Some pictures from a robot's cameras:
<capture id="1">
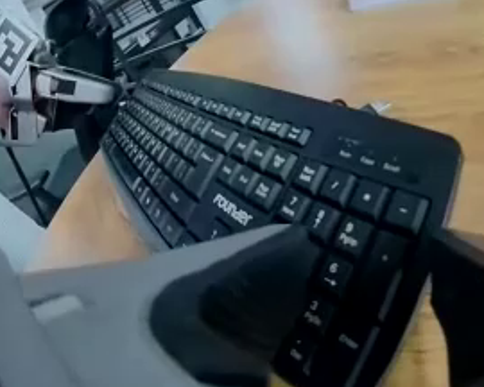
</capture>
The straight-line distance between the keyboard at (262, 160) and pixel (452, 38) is 223 millimeters.
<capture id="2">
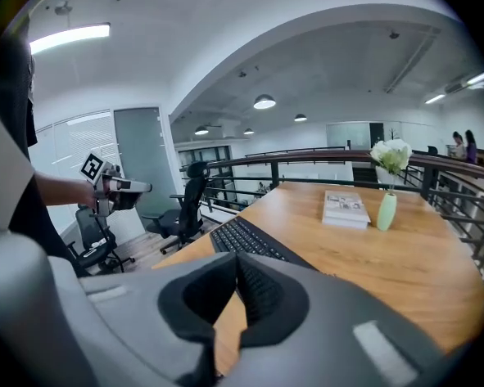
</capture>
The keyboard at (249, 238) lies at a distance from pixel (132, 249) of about 2352 millimeters.
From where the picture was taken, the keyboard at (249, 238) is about 356 millimeters away.
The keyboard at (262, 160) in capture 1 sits 176 millimeters from the camera.
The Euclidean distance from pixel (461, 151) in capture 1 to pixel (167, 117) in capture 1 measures 275 millimeters.
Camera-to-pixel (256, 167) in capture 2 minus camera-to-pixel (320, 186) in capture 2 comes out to 5310 millimeters.
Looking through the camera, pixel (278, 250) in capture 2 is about 289 millimeters away.
